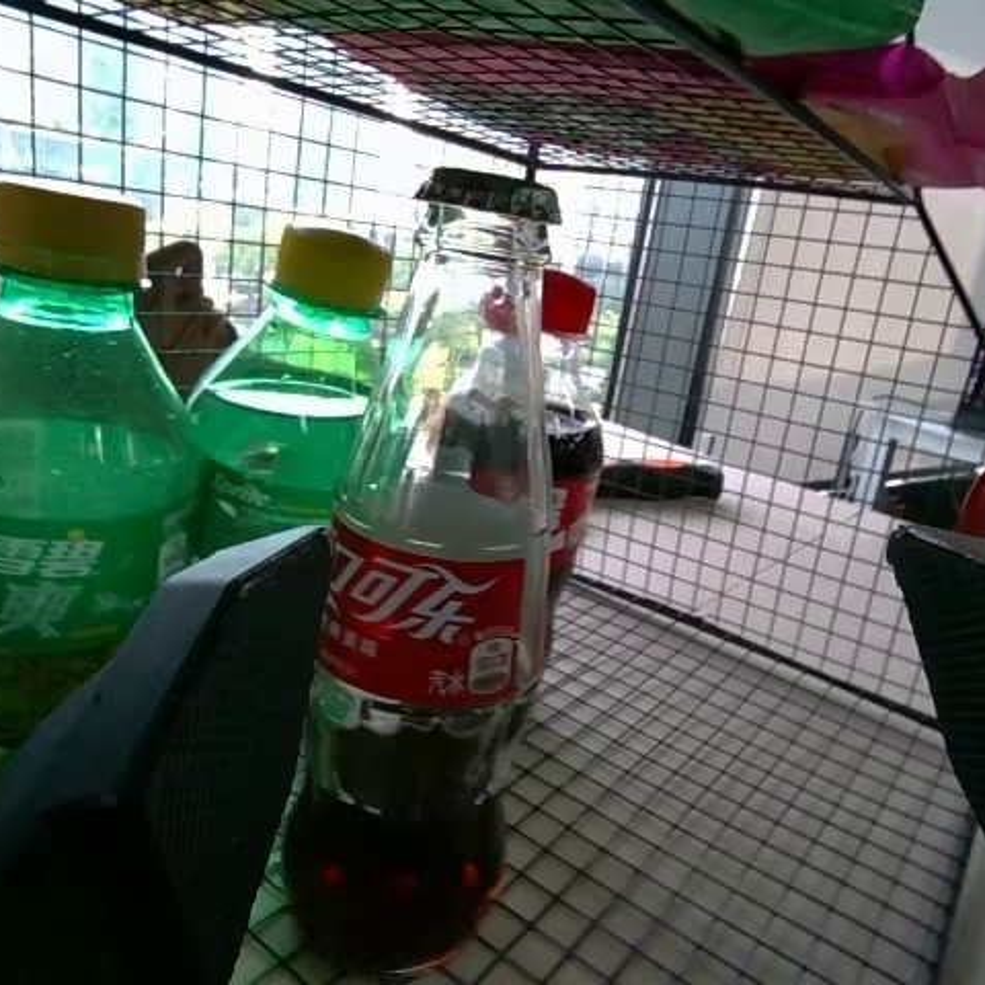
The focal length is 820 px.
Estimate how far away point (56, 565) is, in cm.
17.4
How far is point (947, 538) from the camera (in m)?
0.10
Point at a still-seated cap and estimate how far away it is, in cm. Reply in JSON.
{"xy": [48, 230], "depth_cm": 16.6}
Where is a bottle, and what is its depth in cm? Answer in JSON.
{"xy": [48, 460], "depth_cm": 16.9}
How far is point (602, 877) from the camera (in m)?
0.23
